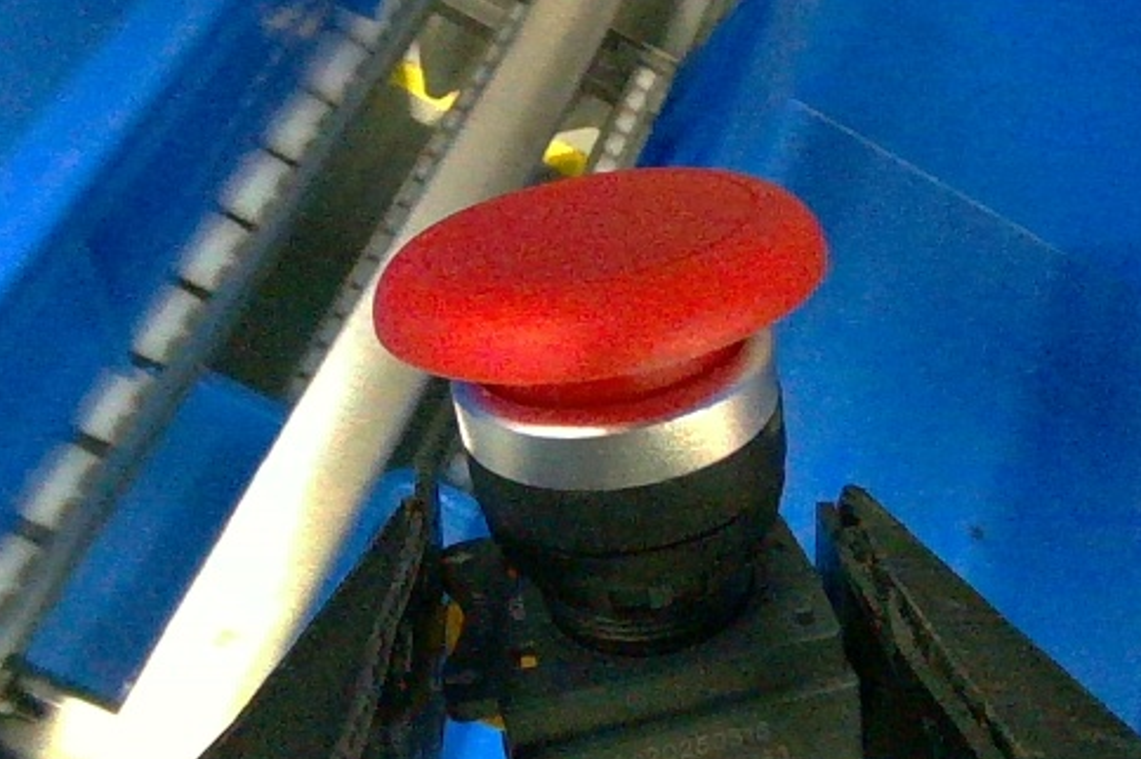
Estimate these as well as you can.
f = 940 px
Q1. In this picture, how far from the camera is the red button at 604,286? Round it.
A1. ~7 cm

Q2. Please estimate the real-world length of the red button at 604,286, taking its longest visible dimension. Round it.
A2. ~4 cm

